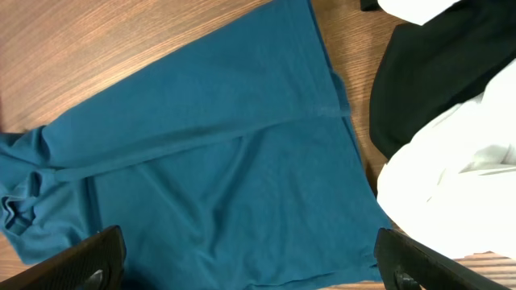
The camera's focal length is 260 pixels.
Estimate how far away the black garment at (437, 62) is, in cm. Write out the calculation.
Physical size ~ 8.1 cm
Edge pixels: (410, 24), (464, 100)
Size in pixels = sqrt((464 - 410)**2 + (100 - 24)**2) = 93 px
Distance = focal length * physical size / size in pixels = 260 * 8.1 / 93 = 22.6 cm
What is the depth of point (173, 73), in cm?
35.5
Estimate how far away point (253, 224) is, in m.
0.34
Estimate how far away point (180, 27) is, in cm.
34.9
